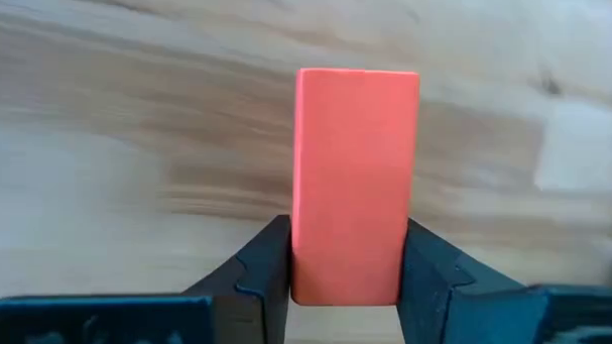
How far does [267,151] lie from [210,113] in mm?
27

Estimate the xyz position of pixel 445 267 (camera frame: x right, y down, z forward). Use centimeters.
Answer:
(2.9, 2.0, 6.9)

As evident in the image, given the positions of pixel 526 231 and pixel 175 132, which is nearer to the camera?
pixel 175 132

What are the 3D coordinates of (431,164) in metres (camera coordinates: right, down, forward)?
(0.058, -0.003, 0.152)

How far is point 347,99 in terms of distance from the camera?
0.078m

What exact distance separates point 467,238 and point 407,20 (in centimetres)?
10.7

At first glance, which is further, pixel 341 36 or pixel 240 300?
pixel 341 36

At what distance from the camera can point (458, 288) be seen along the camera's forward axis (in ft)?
0.200

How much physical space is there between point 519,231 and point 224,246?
14.8 centimetres

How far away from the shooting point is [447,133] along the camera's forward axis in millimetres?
151

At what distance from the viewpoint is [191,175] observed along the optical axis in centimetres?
13.0

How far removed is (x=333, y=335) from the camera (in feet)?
0.505

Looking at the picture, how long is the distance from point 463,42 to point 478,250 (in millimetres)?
101

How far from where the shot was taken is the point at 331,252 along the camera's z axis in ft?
0.272

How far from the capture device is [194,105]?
0.414ft

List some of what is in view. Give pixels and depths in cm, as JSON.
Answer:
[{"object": "red rectangular block", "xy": [356, 186], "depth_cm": 8.1}]

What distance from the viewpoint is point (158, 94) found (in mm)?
123

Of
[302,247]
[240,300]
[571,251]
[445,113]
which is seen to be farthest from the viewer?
[571,251]
